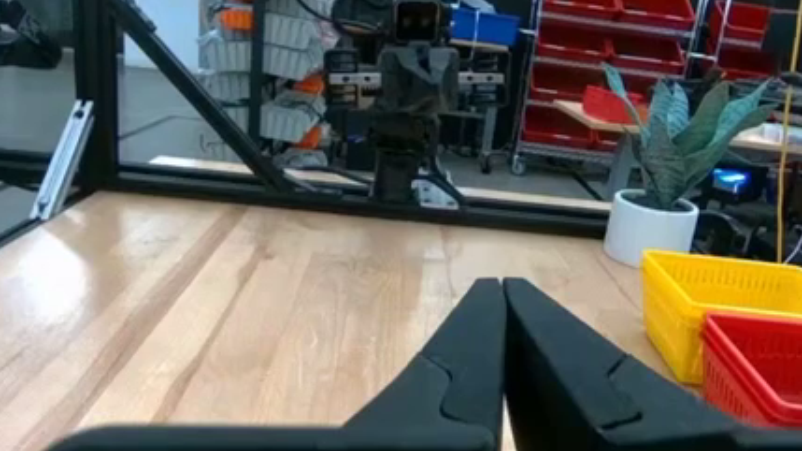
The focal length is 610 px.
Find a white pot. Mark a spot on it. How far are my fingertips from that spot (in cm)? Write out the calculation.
Where the fingertips would meet: at (498, 303), depth: about 10.9 cm
White pot: at (644, 229), depth: about 68.5 cm
Ahead = object depth - fingertip depth = 68.5 - 10.9 = 57.6 cm
Right of the fingertips: about 22.0 cm
Down from the fingertips: about 1.5 cm
Total distance = sqrt(ahead^2 + right^2 + down^2) = sqrt(57.6^2 + 22.0^2 + 1.5^2) = 61.7 cm
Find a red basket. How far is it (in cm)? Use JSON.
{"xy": [797, 375], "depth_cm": 43.1}
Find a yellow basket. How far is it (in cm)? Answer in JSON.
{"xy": [767, 287], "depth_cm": 54.0}
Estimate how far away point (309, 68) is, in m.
2.687
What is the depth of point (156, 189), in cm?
73.4
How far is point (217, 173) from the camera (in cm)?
78.1
